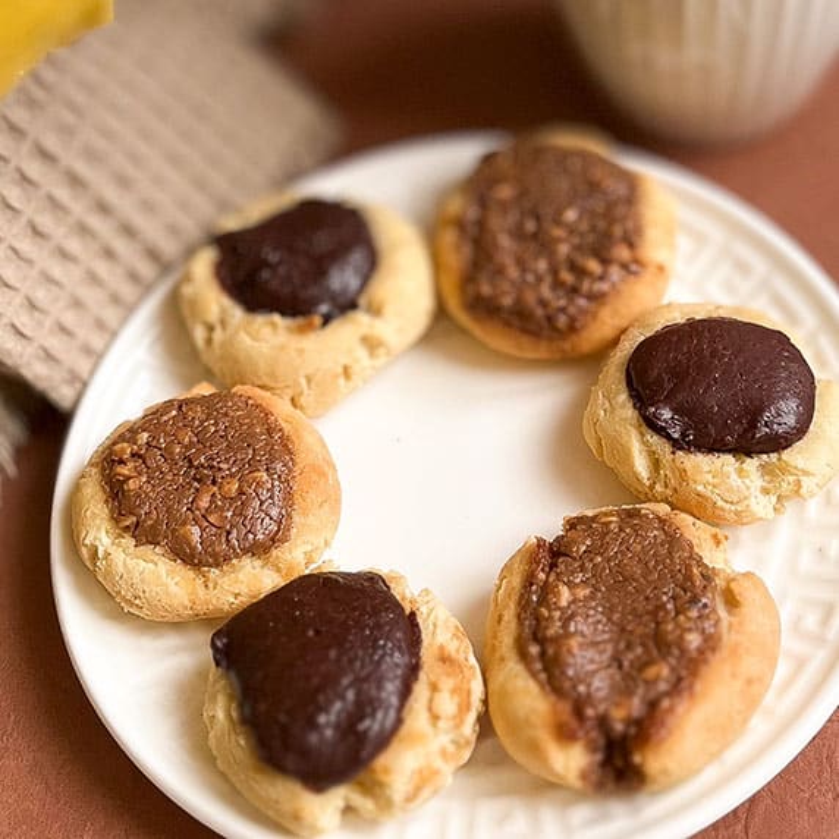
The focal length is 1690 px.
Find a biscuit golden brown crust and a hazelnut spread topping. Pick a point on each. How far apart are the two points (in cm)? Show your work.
Biscuit golden brown crust: pixel (690, 716), depth ≈ 28.9 cm
Hazelnut spread topping: pixel (619, 631), depth ≈ 30.0 cm
Gap across the image ≈ 1.7 cm
Depth gap = 30.0 - 28.9 = 1.1 cm
Distance = √(gap across the image² + depth gap²) = √(1.7² + 1.1²) = 2.0 cm
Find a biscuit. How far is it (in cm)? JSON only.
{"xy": [625, 649], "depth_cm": 29.7}
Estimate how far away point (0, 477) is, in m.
0.359
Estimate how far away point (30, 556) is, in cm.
34.8
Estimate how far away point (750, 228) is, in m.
0.369
